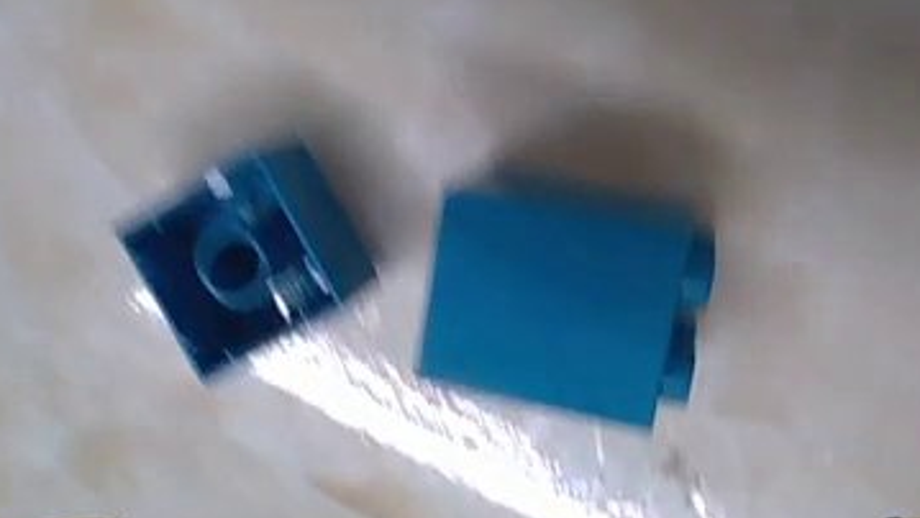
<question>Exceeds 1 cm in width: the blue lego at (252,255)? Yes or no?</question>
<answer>yes</answer>
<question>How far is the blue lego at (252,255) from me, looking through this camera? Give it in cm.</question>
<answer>17.6 cm</answer>
